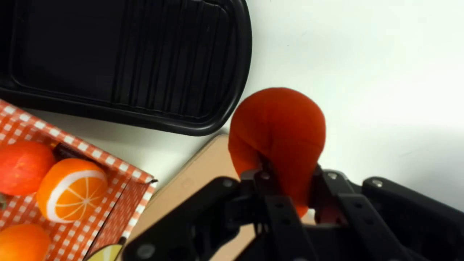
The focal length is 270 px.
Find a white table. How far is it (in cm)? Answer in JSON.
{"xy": [362, 73], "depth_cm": 30.8}
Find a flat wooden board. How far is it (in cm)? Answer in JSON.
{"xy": [206, 163], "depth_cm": 29.0}
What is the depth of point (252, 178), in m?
0.128
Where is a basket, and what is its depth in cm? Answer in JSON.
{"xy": [123, 167], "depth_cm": 20.5}
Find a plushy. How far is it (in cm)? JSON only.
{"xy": [281, 124], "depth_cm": 13.8}
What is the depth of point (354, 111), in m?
0.313
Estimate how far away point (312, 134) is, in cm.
13.6
